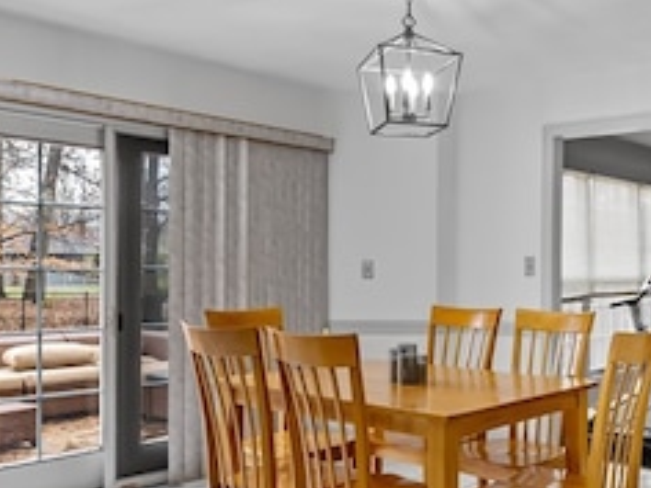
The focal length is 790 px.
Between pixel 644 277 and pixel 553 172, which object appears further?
pixel 644 277

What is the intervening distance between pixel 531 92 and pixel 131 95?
2.34m

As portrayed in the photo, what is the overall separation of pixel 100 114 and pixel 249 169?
0.93 m

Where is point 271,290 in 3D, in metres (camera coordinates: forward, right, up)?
(4.99, -0.30, -0.30)

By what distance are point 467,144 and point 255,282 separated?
5.32 ft

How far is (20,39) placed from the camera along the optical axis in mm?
4124

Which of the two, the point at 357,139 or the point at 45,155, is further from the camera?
the point at 357,139

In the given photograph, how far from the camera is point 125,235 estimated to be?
4.51 meters

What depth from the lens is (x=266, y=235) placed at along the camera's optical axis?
16.3 feet

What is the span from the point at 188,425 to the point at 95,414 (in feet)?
1.65

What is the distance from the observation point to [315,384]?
95.2 inches

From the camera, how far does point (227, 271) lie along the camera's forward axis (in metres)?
4.81

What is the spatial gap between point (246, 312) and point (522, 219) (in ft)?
6.32

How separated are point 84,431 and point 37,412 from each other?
0.28 metres

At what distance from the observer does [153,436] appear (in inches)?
182

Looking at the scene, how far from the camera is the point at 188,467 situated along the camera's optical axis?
15.2 ft

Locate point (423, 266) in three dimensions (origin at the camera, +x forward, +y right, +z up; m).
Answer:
(5.08, 0.66, -0.15)

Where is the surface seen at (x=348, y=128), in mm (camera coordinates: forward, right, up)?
(5338, 193, 770)

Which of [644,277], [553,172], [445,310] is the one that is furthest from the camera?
[644,277]

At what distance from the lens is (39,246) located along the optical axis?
14.0 feet

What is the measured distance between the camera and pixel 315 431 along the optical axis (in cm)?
250

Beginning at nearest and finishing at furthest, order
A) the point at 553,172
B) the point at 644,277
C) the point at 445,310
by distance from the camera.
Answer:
the point at 445,310, the point at 553,172, the point at 644,277
